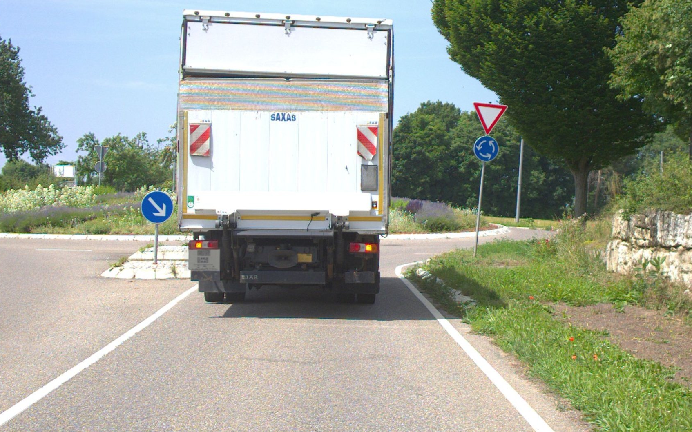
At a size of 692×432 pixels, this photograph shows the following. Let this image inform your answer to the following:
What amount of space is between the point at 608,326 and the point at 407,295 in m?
4.88

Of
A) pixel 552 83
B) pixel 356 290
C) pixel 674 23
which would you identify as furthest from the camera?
pixel 552 83

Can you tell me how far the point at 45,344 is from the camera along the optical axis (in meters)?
13.7

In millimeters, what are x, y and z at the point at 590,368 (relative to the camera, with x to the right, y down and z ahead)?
(2096, 1304, 12022)

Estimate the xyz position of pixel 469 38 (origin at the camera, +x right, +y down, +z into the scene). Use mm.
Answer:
(2981, -4267, 33839)

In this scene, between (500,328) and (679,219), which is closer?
(500,328)

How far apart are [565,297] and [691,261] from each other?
5.68 ft

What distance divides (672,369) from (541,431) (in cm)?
365

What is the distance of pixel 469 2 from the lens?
110 ft

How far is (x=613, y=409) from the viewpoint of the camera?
969cm

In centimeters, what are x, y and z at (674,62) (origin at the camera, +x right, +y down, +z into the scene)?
(550, -256, 2347)

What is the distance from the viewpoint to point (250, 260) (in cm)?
1843

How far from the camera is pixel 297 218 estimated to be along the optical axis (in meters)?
16.5

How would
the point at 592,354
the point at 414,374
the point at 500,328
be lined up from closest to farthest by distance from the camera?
the point at 414,374
the point at 592,354
the point at 500,328

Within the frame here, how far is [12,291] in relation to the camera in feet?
68.0

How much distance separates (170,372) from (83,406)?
6.93 feet

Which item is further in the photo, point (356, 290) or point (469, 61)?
point (469, 61)

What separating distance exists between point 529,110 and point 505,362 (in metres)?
21.1

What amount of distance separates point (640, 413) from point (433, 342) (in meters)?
5.22

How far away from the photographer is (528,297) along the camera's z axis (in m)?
19.0

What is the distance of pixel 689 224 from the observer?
1859 centimetres

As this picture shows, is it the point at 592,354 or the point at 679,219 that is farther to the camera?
the point at 679,219

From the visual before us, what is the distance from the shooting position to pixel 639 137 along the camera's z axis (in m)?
34.2
